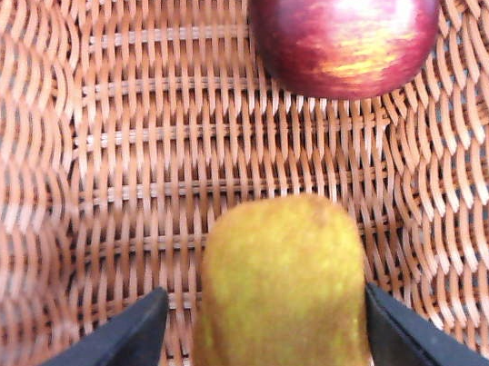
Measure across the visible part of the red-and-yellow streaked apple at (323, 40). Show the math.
Actual span ≈ 6.1 cm
Edges: (256, 40), (434, 40)
Span in pixels = 434 − 256 = 178 px
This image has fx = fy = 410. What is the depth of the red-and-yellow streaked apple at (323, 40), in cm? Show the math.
Distance from the camera = focal length × actual span / span in pixels = 410 × 6.1 / 178 = 14.1 cm
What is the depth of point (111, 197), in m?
0.160
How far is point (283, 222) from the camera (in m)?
0.117
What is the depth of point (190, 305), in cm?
15.6
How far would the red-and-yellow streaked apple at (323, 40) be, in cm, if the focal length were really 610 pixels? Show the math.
Distance from the camera = focal length × actual span / span in pixels = 610 × 6.1 / 178 = 20.9 cm
